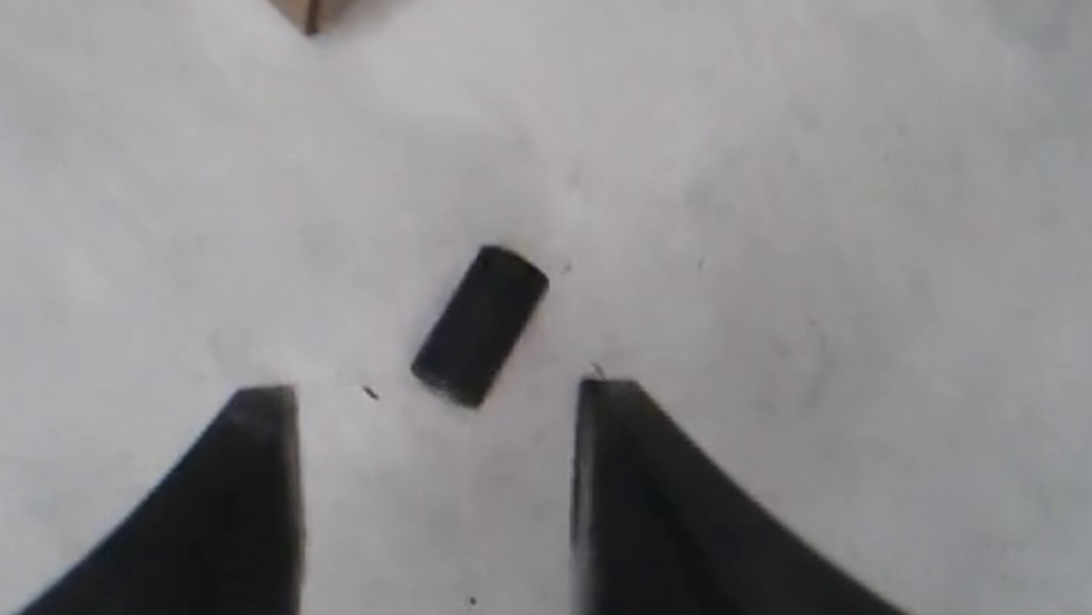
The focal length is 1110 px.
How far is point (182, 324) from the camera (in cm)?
22.5
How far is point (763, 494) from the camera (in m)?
0.238
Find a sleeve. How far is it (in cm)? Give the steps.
Pixel: (480, 324)
Edges: (441, 392), (521, 258)
Span in pixels = sqrt((521 - 441)**2 + (392 - 258)**2) = 156 px
Physical span ~ 3.3 cm
Depth = focal length * physical span / span in pixels = 1110 * 3.3 / 156 = 23.5 cm
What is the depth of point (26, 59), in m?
0.229
